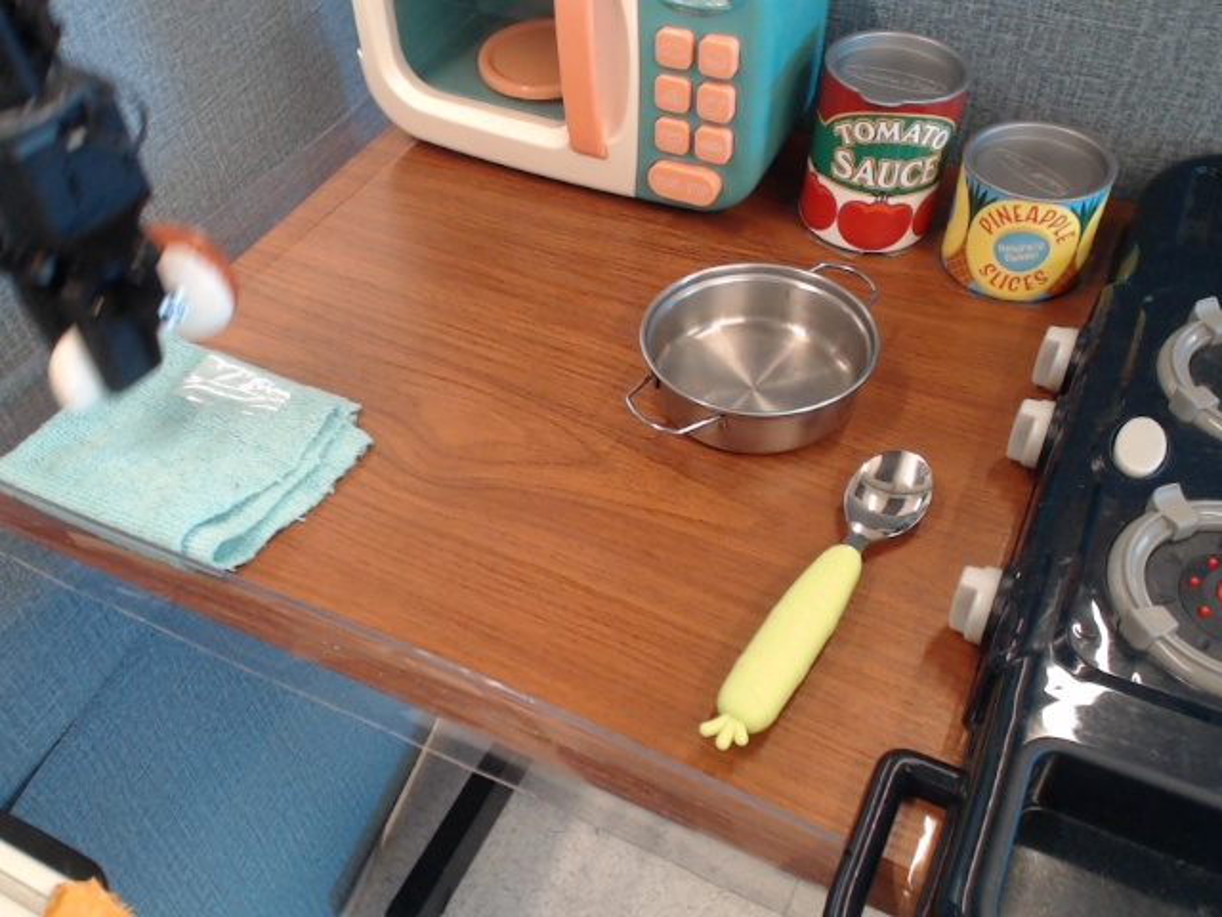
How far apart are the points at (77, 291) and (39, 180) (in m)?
0.040
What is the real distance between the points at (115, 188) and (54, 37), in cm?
5.2
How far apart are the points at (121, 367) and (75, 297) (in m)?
0.034
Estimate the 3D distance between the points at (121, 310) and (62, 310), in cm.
3.6
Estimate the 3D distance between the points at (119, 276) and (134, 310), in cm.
1.6
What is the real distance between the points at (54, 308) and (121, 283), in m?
0.038
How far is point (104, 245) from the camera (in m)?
0.401
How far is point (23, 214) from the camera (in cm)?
39.7
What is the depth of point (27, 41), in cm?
37.1
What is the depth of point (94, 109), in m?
0.400
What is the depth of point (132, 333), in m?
0.441
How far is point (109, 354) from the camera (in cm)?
42.7
